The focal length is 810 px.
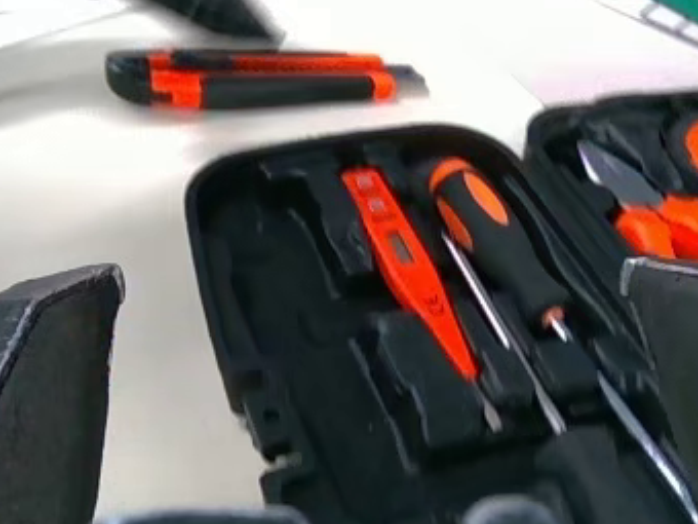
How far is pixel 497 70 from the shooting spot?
43.2 centimetres

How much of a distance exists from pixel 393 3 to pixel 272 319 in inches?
10.58

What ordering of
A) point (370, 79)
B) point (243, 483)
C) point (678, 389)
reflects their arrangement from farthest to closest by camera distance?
point (370, 79) → point (243, 483) → point (678, 389)

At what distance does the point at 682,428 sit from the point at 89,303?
0.07m

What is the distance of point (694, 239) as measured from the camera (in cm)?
30.1

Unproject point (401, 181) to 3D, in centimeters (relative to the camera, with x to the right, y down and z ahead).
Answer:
(2.0, -3.1, 31.7)

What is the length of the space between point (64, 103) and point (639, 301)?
1.036 feet

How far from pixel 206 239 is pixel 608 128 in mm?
183

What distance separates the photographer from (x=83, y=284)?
86 millimetres

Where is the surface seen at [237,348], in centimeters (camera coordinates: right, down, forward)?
(-3.4, 2.7, 25.0)

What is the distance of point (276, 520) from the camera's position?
51 mm

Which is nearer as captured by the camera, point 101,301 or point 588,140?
point 101,301

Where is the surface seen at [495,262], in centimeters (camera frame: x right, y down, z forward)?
(5.3, 0.0, 29.4)

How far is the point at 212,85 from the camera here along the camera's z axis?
0.36 m

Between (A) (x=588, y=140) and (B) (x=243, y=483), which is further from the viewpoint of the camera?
(A) (x=588, y=140)

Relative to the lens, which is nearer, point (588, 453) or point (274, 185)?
point (588, 453)

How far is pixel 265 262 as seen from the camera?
0.945 feet

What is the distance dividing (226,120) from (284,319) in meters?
0.14

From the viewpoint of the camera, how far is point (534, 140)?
33.9 centimetres

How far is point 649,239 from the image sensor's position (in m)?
0.30

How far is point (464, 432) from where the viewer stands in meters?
0.24

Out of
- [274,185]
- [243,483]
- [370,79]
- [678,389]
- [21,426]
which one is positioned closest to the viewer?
[21,426]

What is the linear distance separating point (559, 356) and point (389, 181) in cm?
9.6
